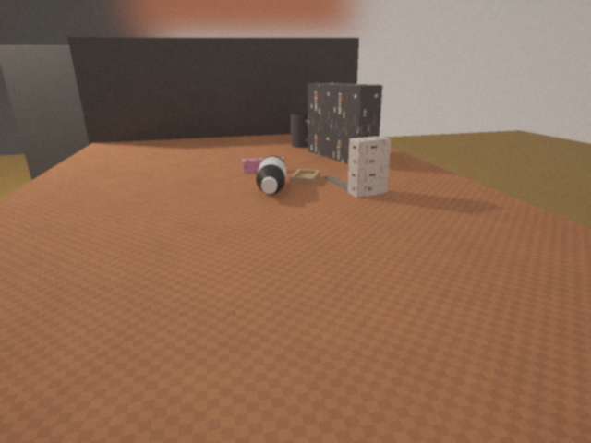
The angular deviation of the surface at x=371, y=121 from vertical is 0°.
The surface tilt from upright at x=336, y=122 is 0°.
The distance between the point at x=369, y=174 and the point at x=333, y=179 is 14 centimetres.
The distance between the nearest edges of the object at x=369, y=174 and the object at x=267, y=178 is 13 centimetres.
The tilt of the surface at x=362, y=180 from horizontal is 90°.
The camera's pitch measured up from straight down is 69°.
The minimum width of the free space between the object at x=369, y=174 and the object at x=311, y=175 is 9 centimetres.
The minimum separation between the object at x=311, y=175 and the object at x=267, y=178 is 1 centimetre.
